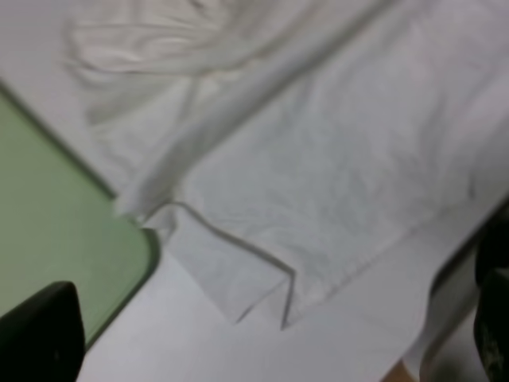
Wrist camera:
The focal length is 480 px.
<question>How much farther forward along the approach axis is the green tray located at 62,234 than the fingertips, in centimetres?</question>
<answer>Roughly 29.7 centimetres.</answer>
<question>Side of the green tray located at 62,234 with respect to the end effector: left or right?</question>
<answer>Left.</answer>
